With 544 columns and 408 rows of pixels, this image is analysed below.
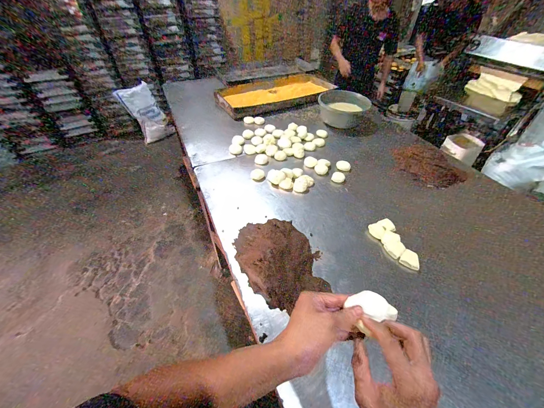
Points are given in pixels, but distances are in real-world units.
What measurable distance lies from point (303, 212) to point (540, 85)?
2449 mm

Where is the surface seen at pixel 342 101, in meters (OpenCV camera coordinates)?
(0.409, -0.595, 1.361)

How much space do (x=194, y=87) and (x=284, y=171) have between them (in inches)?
44.96

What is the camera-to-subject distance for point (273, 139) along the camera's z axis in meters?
1.20

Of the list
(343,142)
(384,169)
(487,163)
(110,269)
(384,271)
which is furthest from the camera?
(487,163)

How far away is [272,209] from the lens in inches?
34.87

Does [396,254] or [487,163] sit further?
[487,163]

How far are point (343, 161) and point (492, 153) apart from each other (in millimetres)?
1940

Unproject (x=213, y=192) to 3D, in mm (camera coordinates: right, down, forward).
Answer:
(-239, -46, 954)

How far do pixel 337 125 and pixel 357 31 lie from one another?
4.186 feet

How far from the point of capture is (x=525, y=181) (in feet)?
5.76

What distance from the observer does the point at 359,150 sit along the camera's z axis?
1162 millimetres

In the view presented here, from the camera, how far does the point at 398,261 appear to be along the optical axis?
2.403 ft

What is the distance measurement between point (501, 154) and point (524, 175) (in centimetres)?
33.8

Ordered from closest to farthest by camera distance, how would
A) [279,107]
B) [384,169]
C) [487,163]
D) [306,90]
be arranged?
[384,169] < [279,107] < [306,90] < [487,163]

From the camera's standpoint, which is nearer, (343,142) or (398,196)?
(398,196)

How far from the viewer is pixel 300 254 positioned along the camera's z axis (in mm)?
688

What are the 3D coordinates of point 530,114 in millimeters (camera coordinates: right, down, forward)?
(2143, -740, 1938)

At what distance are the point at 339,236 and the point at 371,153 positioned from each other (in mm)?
547

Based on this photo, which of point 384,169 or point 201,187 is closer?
point 201,187

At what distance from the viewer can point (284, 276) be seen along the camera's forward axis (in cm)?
65.6

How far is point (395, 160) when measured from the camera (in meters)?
1.10

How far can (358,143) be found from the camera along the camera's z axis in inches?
47.42
